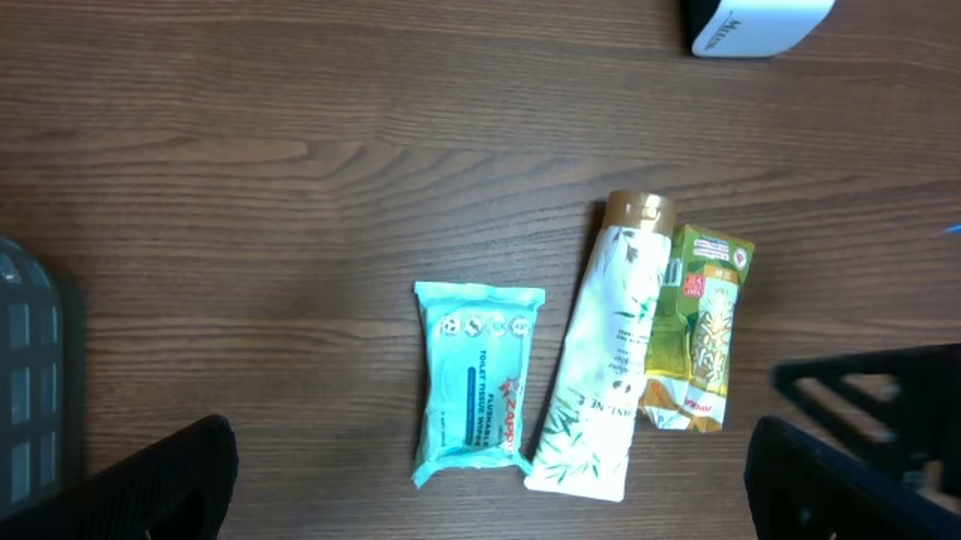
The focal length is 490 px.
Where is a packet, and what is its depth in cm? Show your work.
Location: (478, 317)
Endpoints: (478, 467), (479, 286)
Size in the image = √((479 − 478)² + (467 − 286)²) = 181 px
Actual size ≈ 11.6 cm
Depth = focal length × actual size / size in the image = 490 × 11.6 / 181 = 31.4 cm
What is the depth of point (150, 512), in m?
0.07
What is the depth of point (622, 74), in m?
0.38
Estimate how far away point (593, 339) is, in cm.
32.6
